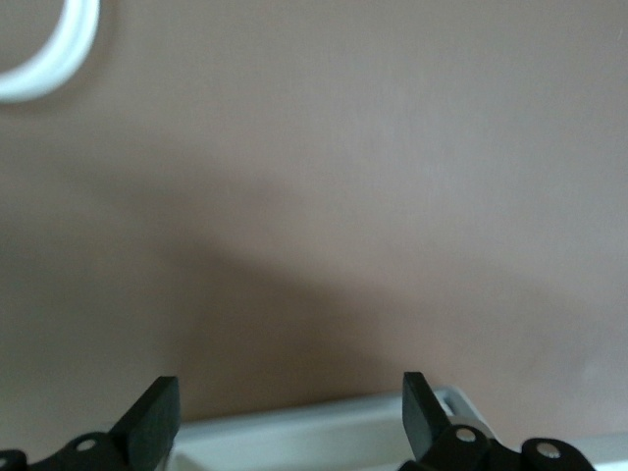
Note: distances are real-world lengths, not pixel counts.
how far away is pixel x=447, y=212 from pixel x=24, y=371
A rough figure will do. 39 cm
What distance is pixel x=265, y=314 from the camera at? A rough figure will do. 33 cm
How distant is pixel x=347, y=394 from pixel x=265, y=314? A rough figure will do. 11 cm
